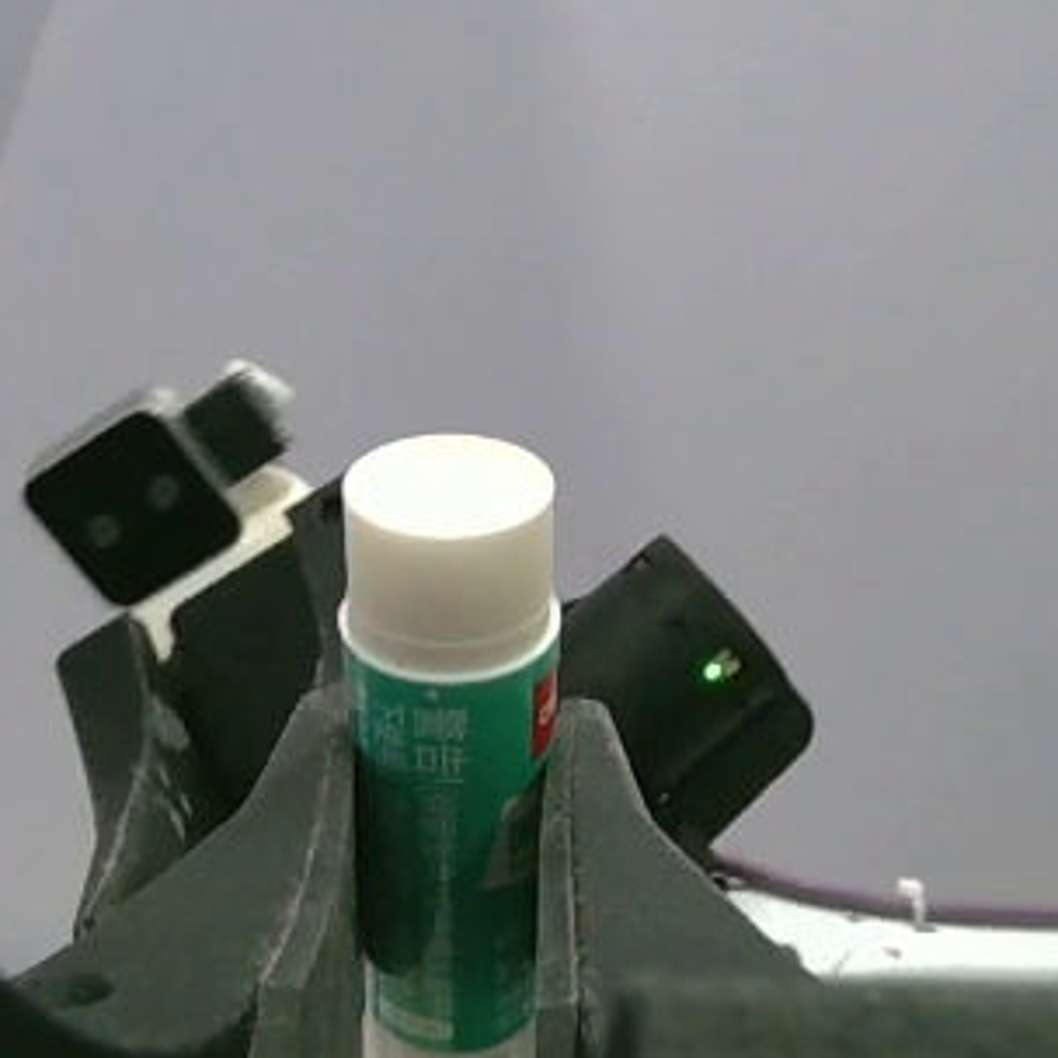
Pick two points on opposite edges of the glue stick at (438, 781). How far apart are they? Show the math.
Physical size ~ 1.6 cm
Edges: (360, 781), (541, 781)
Size in pixels = 541 - 360 = 181 px
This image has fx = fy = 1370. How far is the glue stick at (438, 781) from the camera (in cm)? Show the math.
Distance = focal length * physical size / size in pixels = 1370 * 1.6 / 181 = 12.1 cm
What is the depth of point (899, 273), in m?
0.760
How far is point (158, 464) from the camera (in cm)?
33.0
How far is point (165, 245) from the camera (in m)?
0.852
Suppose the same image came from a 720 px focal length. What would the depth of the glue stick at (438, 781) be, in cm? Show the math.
Distance = focal length * physical size / size in pixels = 720 * 1.6 / 181 = 6.4 cm
